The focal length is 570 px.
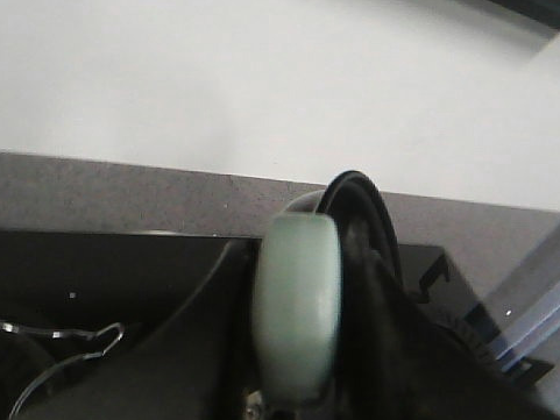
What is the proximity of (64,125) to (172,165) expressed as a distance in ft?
0.417

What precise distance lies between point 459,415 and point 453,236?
2.593 ft

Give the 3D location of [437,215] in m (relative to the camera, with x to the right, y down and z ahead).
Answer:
(0.234, 0.009, 0.844)

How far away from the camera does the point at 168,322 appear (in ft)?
0.292

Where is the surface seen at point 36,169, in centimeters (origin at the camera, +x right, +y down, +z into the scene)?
(-22.4, -3.8, 54.0)

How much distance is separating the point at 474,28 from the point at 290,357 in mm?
618

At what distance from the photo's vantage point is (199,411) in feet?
0.208

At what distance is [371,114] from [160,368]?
2.072ft

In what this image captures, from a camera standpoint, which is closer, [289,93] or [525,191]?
[289,93]

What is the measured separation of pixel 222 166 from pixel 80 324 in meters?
0.275

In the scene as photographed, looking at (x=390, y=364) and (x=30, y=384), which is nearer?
(x=390, y=364)

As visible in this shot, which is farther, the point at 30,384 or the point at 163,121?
the point at 163,121

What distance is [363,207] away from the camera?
222 mm

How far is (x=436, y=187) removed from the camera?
852 mm

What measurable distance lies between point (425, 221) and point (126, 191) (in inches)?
17.01

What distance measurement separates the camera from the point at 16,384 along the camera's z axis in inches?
13.09

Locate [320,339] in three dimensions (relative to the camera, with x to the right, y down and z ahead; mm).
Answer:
(7, 21, 97)

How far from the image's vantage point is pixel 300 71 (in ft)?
1.934

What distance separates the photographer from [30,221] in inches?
19.40

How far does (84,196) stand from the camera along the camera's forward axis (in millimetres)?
545

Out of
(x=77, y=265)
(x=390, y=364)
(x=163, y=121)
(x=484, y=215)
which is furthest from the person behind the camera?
(x=484, y=215)

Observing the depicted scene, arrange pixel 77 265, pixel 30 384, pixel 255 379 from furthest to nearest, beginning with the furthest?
pixel 77 265 → pixel 30 384 → pixel 255 379

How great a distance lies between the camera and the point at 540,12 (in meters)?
0.557
